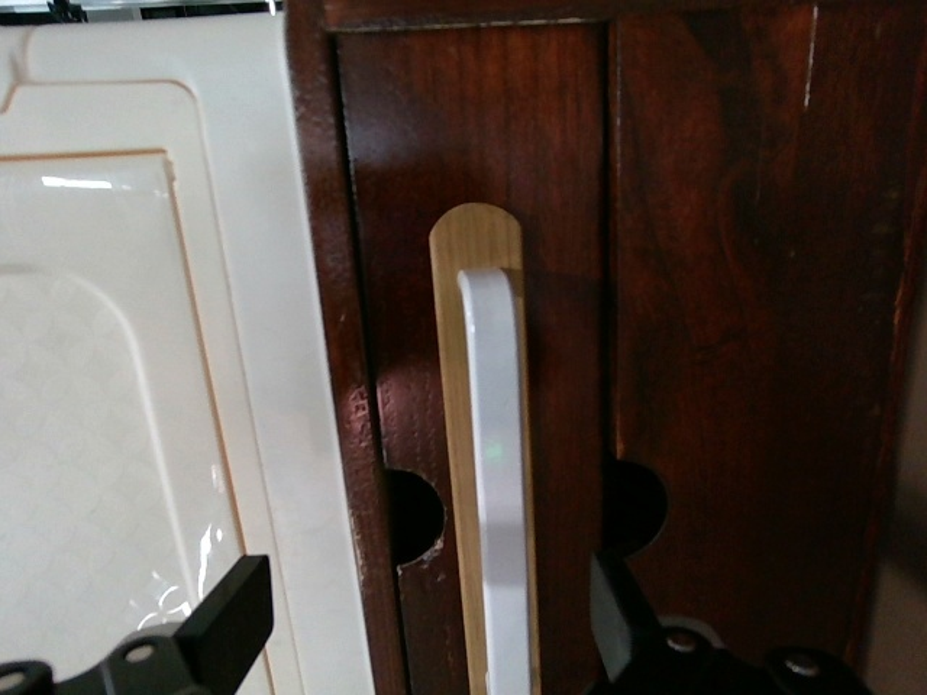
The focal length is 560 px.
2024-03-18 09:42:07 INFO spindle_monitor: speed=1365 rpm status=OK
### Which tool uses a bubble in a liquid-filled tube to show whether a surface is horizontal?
A spirit level

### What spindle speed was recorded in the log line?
1365 rpm

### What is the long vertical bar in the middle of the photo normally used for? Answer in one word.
Pulling

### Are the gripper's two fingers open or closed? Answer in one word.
Open

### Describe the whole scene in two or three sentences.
A glossy dark reddish-brown wooden surface fills the middle and right, with a white bar on a light wood-coloured backing plate mounted on it and two dark rounded cutouts. To the left is a shiny cream-white panel with moulded borders and thin orange-brown lines. Two black gripper fingers reach in from the bottom corners.

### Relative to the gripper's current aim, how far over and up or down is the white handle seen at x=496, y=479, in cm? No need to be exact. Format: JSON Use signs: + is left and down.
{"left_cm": -2, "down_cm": -1}

